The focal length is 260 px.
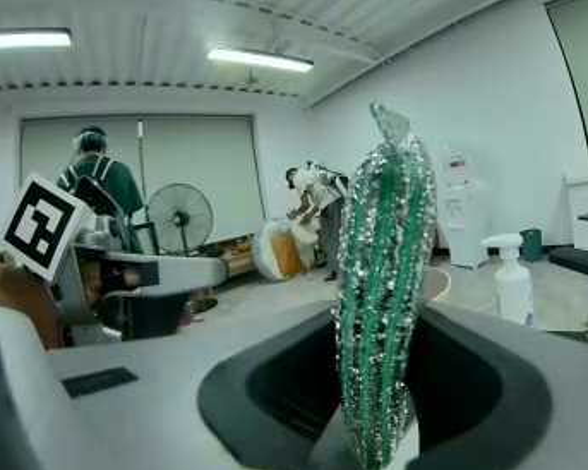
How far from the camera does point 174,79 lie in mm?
3302

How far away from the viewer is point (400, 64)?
272.2cm

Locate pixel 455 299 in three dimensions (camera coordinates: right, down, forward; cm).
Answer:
(127.1, 59.6, 187.8)

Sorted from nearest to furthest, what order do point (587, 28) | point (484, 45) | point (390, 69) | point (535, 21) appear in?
point (587, 28), point (535, 21), point (484, 45), point (390, 69)

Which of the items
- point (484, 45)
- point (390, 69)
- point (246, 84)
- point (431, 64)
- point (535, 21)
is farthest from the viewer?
point (246, 84)

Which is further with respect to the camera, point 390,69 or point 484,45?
point 390,69

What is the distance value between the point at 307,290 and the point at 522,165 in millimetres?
2752

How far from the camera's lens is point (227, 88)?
3.867m

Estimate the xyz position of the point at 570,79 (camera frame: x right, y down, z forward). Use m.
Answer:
(2.398, -1.307, 1.139)

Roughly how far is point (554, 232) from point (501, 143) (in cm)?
108.6

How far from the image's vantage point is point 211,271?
239 mm

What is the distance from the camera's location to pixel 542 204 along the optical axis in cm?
172.9

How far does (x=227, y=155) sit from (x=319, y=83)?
1.979m

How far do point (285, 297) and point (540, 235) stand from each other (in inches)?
110.45

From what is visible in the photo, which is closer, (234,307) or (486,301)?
(486,301)

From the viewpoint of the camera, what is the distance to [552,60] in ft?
3.959

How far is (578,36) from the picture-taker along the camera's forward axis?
92.2 cm

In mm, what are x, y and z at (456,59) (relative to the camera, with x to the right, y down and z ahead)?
(1736, -1959, 2044)

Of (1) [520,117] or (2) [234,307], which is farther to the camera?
(2) [234,307]

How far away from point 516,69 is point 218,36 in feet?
10.743

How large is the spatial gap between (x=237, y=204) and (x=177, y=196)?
4.677ft

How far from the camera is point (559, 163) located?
1479mm

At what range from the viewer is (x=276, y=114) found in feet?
14.419
